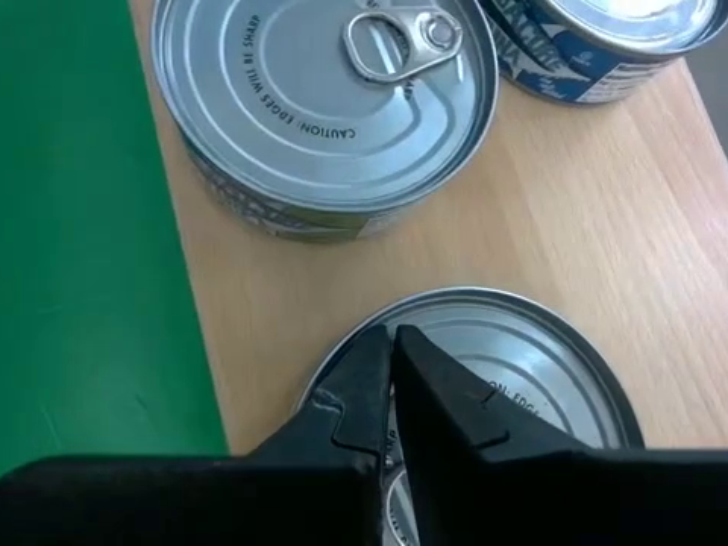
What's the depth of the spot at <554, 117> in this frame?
The camera sees the spot at <554, 117> at a depth of 170 millimetres.

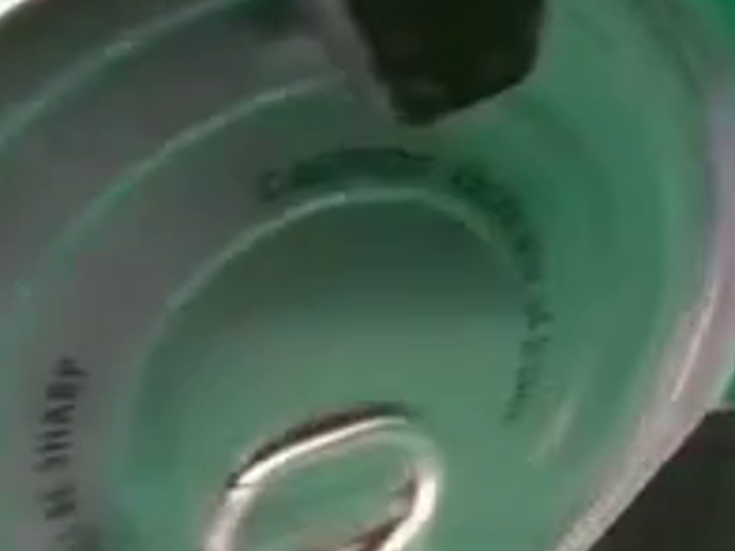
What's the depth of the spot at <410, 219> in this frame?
The camera sees the spot at <410, 219> at a depth of 105 millimetres.

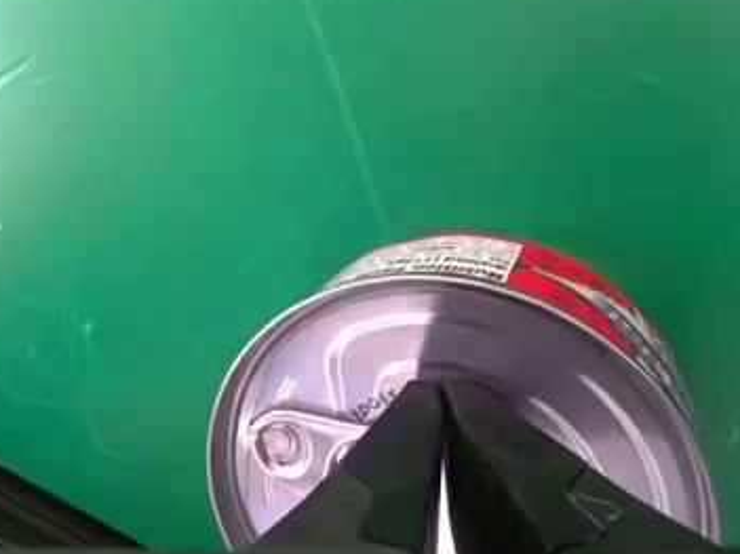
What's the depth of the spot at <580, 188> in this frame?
The camera sees the spot at <580, 188> at a depth of 119 millimetres.

